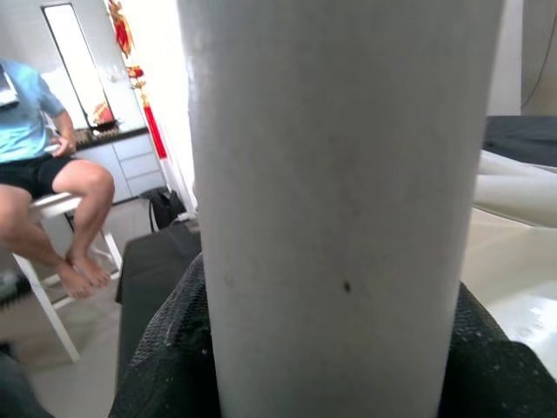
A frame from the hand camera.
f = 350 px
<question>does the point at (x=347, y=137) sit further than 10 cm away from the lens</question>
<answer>Nope.</answer>
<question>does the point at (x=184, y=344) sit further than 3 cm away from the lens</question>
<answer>Yep.</answer>
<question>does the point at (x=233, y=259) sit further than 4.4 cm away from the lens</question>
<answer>Yep.</answer>
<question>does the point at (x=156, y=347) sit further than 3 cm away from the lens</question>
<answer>Yep.</answer>
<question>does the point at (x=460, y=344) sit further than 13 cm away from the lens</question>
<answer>Nope.</answer>
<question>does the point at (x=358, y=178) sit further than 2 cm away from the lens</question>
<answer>Yep.</answer>
